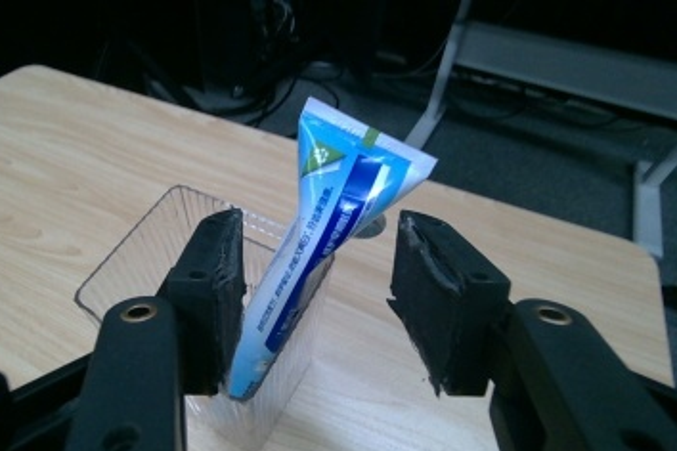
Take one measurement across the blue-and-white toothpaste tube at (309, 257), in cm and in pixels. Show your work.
Real span ~ 13.1 cm
Opposite edges: (240, 399), (372, 130)
Span in the image = sqrt((372 - 240)**2 + (399 - 130)**2) = 300 px
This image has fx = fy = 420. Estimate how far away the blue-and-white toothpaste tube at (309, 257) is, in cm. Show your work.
Depth = focal length * real span / span in the image = 420 * 13.1 / 300 = 18.3 cm
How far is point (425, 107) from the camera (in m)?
1.674
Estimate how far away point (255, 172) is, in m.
0.444
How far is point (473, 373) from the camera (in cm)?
7.7
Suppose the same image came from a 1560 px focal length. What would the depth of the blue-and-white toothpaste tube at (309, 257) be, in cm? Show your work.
Depth = focal length * real span / span in the image = 1560 * 13.1 / 300 = 68.1 cm
